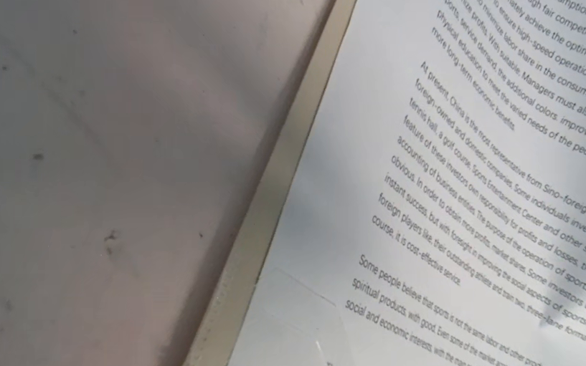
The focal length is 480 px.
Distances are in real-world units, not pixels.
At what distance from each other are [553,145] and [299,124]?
0.386 ft

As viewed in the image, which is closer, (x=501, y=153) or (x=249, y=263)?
(x=249, y=263)

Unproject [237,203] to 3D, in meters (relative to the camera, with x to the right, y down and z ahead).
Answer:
(-0.013, 0.006, 0.120)

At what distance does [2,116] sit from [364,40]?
9.8cm

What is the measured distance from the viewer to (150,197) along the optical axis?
4.19 inches

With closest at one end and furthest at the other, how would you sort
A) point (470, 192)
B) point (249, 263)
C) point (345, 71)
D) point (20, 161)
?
1. point (20, 161)
2. point (249, 263)
3. point (345, 71)
4. point (470, 192)

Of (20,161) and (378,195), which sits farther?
(378,195)

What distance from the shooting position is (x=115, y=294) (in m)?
0.101

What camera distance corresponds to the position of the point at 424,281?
0.163 meters

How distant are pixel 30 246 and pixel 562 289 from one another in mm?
189

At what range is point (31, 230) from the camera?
0.092 metres

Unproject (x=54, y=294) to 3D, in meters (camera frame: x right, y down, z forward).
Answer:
(-0.046, 0.021, 0.094)

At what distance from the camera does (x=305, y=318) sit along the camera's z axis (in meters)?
0.132

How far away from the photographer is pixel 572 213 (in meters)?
0.188

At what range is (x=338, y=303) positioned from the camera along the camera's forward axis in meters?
0.140

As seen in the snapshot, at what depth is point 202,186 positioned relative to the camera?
0.114 meters

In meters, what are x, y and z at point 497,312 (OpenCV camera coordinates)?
(0.082, 0.049, 0.183)

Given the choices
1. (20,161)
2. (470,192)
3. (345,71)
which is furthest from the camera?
(470,192)

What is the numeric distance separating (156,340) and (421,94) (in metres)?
0.111

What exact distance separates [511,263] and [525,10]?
0.093m

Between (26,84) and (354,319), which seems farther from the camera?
(354,319)

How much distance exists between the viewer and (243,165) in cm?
12.2
